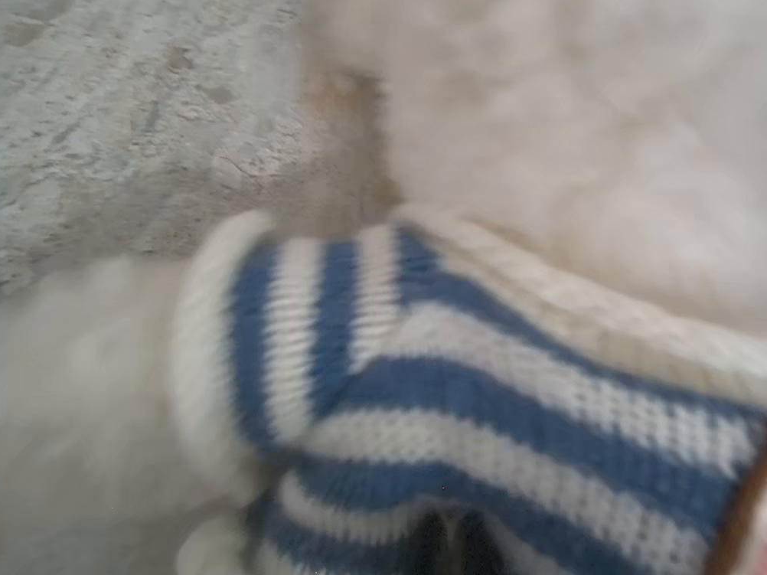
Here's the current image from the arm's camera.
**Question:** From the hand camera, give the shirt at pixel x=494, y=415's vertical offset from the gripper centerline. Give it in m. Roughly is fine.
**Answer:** up: 0.03 m

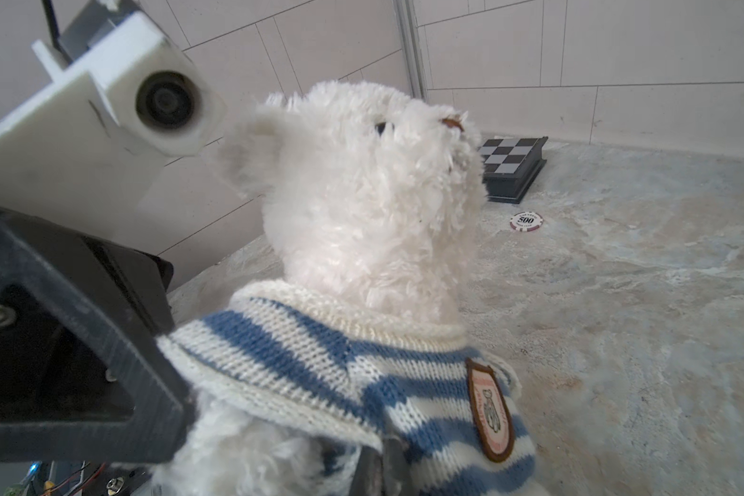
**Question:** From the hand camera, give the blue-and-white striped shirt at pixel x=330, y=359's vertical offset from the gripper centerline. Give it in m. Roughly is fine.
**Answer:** up: 0.03 m

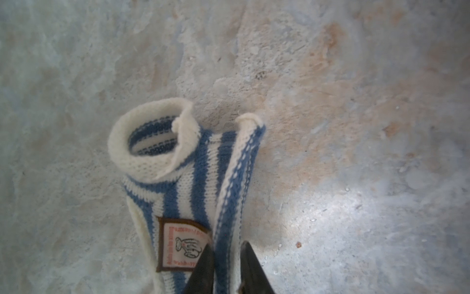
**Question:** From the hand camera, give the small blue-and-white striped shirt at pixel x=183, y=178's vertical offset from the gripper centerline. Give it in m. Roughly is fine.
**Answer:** up: 0.04 m

